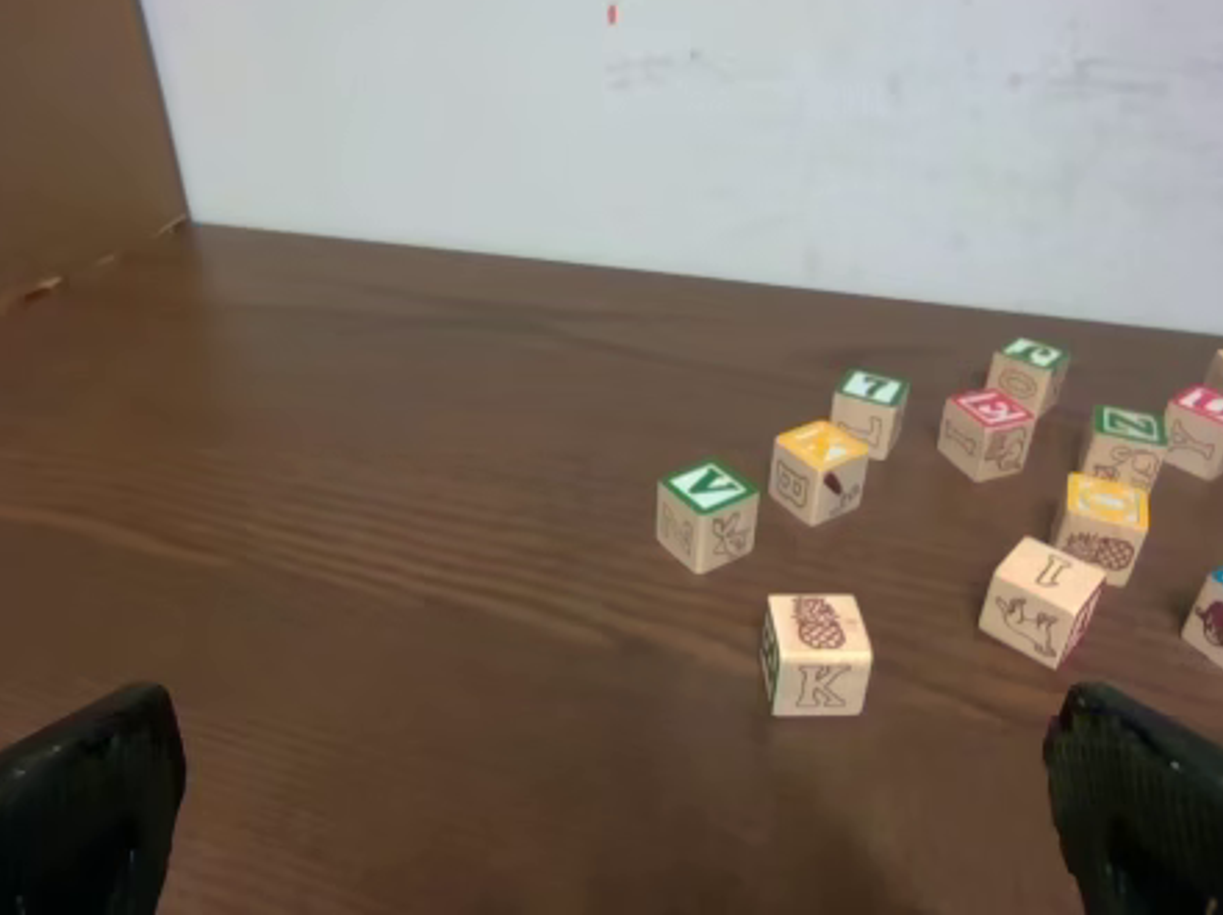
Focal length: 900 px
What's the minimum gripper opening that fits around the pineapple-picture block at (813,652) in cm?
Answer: 3.4cm.
